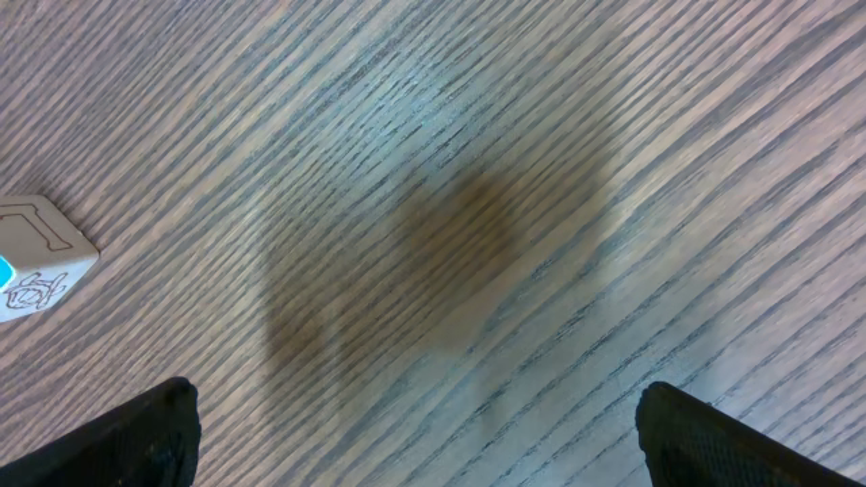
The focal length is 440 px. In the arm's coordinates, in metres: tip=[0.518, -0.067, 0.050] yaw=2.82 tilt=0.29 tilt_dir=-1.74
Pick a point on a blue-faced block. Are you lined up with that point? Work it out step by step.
Blue-faced block: pixel (27, 264)
Going straight down, the gripper lands at: (436, 323)
Gap right in the picture: about -0.129 m
Gap up in the picture: about 0.020 m
Picture right, in the arm's axes = (cos(yaw), sin(yaw)) = (cos(2.82), sin(2.82)) = (-0.949, 0.316)
Picture up, in the arm's axes = (-sin(yaw), cos(yaw)) = (-0.316, -0.949)
Move = gap right * picture right + gap up * picture up = -0.129 * (-0.949, 0.316) + 0.020 * (-0.316, -0.949) = (0.116, -0.060) m
Target = tip + move = (0.518, -0.067) + (0.116, -0.060) = (0.634, -0.127) m
Distance to move = sqrt(0.116^2 + (-0.060)^2) = 0.131 m
Lined up (within 0.02 m)? 0.131 >= 0.02, so no
